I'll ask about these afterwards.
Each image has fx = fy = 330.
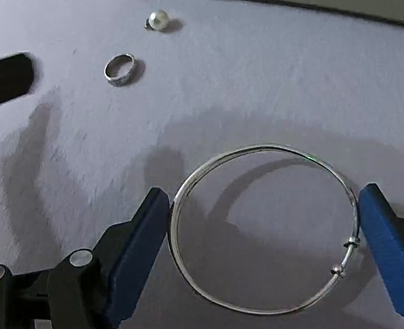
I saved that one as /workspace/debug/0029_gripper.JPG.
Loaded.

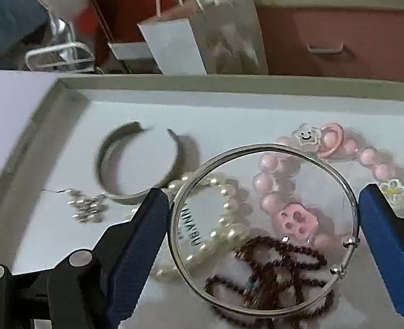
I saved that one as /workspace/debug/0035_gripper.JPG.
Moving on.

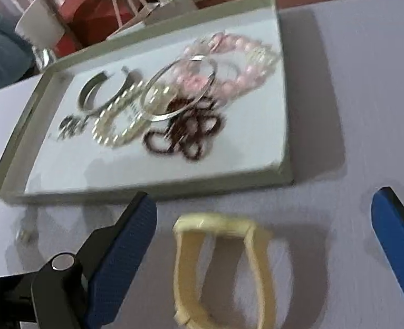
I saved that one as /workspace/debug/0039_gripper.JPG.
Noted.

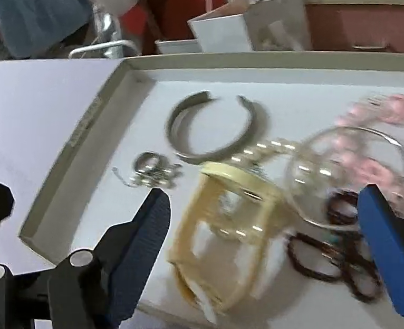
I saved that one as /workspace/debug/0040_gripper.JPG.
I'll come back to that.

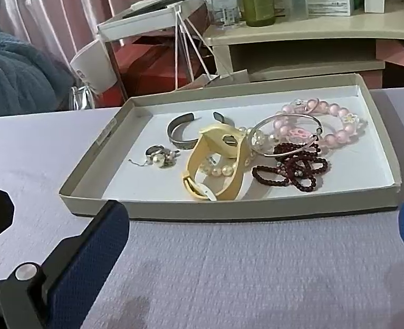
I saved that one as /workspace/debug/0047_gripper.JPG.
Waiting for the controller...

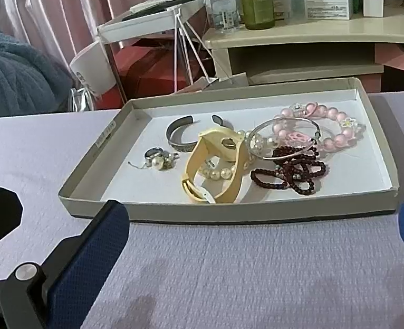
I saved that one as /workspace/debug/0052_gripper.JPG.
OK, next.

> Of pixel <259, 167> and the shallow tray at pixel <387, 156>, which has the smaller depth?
the shallow tray at pixel <387, 156>
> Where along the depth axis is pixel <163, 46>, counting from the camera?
0.877 metres
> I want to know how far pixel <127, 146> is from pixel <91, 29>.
0.848 metres
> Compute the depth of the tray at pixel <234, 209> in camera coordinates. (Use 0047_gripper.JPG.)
0.241 metres
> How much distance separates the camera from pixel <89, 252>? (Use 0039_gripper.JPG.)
0.088 metres
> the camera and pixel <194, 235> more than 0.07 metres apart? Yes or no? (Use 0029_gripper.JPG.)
yes
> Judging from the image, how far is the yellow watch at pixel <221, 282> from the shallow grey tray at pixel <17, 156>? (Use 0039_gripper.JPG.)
0.269 metres
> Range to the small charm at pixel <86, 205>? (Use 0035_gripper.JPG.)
0.220 metres
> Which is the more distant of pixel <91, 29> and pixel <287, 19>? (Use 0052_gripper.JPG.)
pixel <91, 29>
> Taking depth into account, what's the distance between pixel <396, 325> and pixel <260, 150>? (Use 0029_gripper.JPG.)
0.096 metres
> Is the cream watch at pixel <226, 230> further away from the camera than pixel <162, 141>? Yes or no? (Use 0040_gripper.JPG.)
no
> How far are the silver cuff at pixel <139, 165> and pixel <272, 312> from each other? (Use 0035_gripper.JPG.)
0.134 metres
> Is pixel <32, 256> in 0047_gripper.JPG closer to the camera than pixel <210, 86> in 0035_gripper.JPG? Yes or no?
no
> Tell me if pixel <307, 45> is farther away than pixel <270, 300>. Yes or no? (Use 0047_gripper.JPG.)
yes
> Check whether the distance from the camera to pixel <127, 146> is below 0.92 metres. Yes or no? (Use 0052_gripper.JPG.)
yes
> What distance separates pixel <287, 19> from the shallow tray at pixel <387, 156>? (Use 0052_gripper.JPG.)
0.561 metres
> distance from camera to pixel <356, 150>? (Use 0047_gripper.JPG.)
0.276 metres
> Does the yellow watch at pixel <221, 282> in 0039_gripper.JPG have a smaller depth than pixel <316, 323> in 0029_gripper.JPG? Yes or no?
no
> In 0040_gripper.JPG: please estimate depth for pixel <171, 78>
0.286 metres
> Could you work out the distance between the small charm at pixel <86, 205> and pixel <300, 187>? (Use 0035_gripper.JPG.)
0.144 metres
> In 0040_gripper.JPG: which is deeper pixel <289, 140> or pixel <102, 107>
pixel <102, 107>
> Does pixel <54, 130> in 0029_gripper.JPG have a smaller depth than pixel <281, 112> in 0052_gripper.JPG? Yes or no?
yes
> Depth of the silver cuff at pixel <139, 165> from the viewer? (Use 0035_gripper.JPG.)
0.227 metres
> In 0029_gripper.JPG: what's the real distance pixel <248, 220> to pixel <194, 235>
0.024 metres
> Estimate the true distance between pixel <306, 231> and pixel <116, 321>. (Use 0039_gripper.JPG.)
0.136 metres
